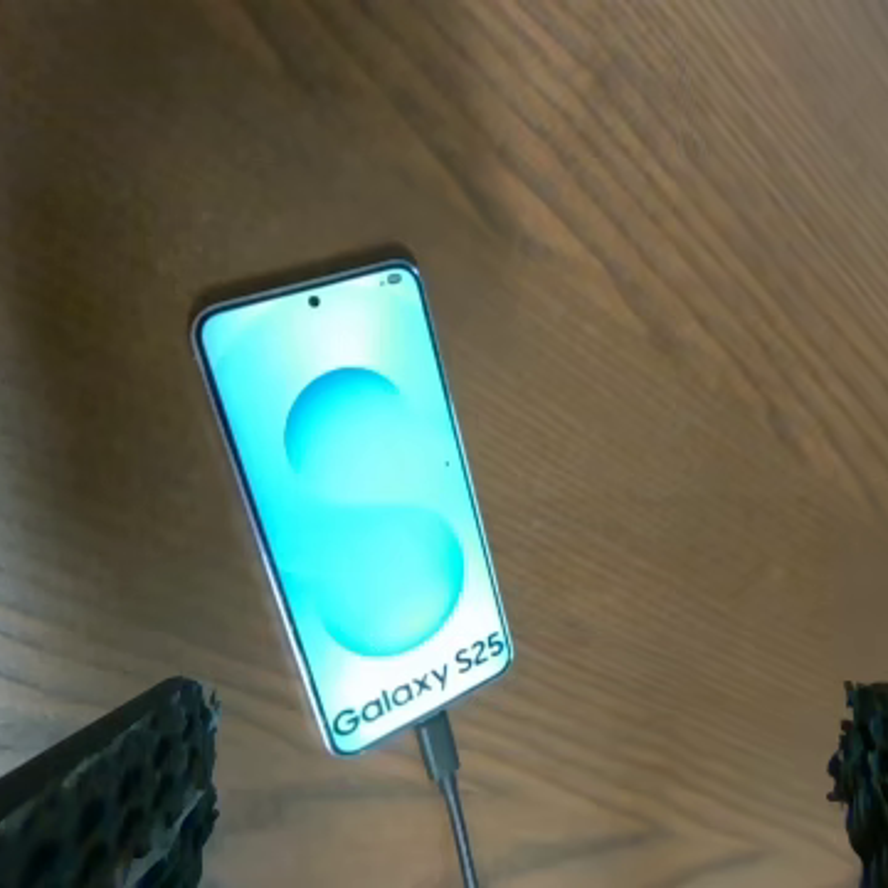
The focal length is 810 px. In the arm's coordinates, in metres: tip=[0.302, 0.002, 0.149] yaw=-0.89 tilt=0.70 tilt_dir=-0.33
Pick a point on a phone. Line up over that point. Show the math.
Phone: pixel (316, 346)
Going straight down, the gripper lands at: (191, 514)
Offset right in the picture ≈ 0.034 m
Offset up in the picture ≈ 0.047 m
Picture right, in the arm's axes = (cos(yaw), sin(yaw)) = (cos(-0.89), sin(-0.89)) = (0.629, -0.777)
Picture up, in the arm's axes = (-sin(yaw), cos(yaw)) = (0.777, 0.629)
Move = offset right × picture right + offset up × picture up = 0.034 × (0.629, -0.777) + 0.047 × (0.777, 0.629) = (0.058, 0.003) m
Goal = tip + move = (0.302, 0.002) + (0.058, 0.003) = (0.360, 0.005) m
Length of the move = √(0.058² + 0.003²) = 0.058 m
Already lined up (within 0.02 m)? 0.058 ≥ 0.02, so no
